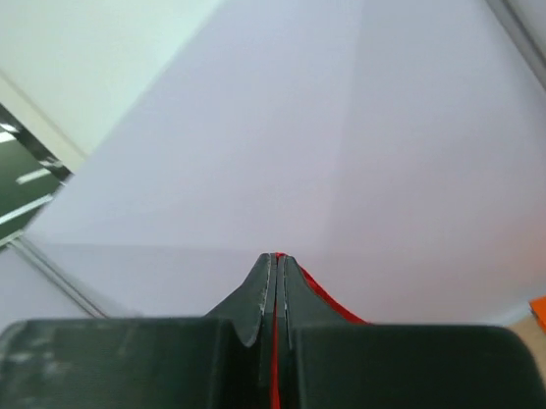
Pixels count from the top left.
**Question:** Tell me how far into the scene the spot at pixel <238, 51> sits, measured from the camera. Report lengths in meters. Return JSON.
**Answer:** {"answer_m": 0.764}

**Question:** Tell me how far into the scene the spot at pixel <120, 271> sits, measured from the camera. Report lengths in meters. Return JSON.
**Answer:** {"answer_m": 1.039}

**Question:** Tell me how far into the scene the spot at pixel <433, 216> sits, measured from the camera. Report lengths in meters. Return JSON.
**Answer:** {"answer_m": 0.815}

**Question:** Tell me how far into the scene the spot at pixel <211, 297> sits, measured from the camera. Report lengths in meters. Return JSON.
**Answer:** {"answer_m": 1.014}

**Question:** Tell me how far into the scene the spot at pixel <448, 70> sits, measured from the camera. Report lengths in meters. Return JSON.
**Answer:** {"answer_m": 0.706}

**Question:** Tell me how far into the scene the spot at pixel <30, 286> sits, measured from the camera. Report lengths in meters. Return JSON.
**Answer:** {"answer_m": 1.041}

